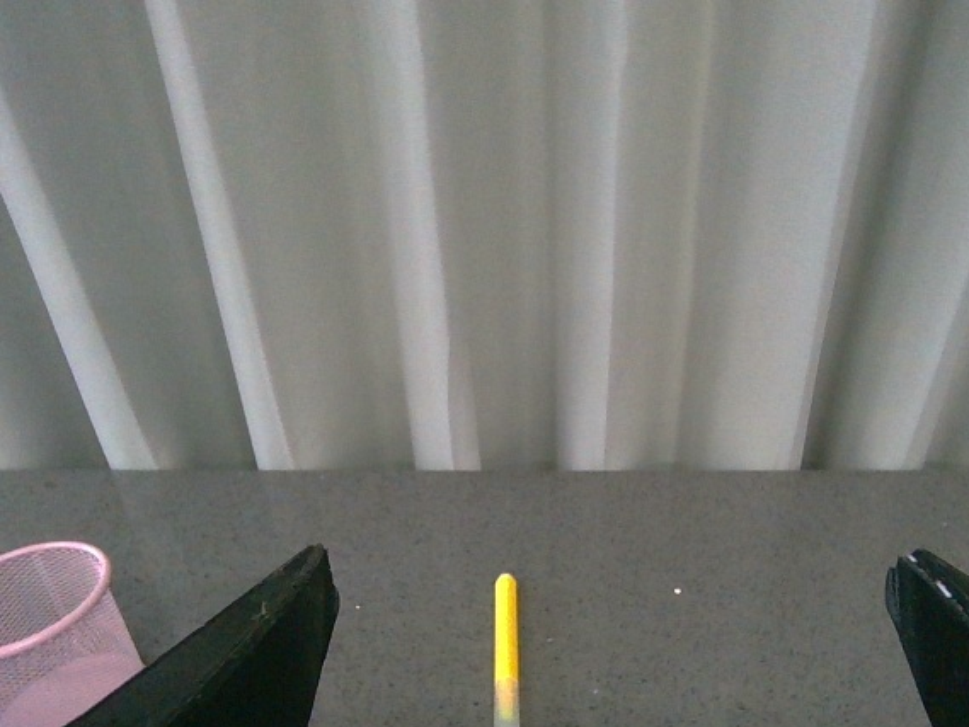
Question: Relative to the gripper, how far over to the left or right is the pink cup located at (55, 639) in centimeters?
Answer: 26.9 left

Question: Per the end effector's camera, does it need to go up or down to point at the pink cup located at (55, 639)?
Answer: down

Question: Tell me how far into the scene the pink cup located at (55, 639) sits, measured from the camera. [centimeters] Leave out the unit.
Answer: 35.7

